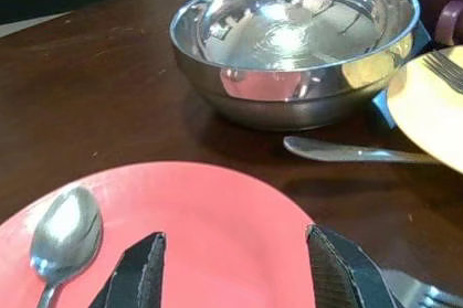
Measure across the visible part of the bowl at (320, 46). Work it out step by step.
Actual span ≈ 15.0 cm
Edge pixels: (176, 62), (411, 36)
Span in pixels = √((411 - 176)² + (62 - 36)²) = 236 px
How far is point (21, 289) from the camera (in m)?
0.247
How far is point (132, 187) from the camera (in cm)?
29.0
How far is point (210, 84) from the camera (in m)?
0.293
